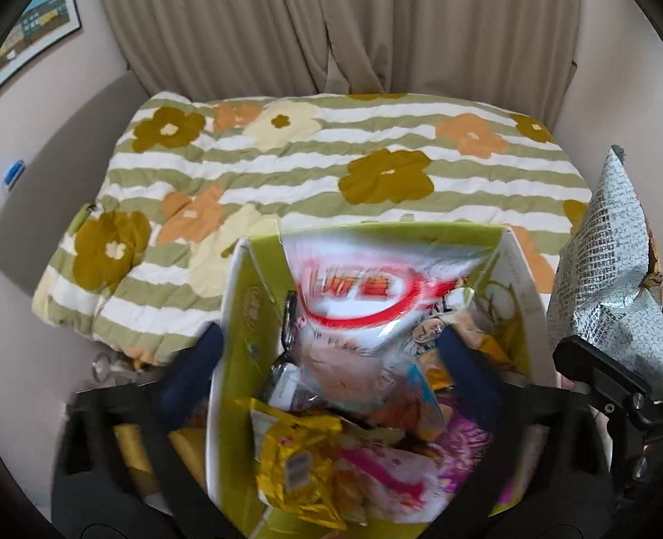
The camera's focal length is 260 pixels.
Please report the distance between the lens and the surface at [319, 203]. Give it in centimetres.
That's 66.1 centimetres.
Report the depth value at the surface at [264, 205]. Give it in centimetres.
It's roughly 67.3 centimetres from the lens.
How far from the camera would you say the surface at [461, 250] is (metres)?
About 0.225 metres from the camera.
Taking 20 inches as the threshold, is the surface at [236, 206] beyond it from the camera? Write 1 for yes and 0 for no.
1
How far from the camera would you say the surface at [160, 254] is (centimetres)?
Roughly 59.1 centimetres from the viewpoint.
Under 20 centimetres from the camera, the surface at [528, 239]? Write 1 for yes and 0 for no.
0
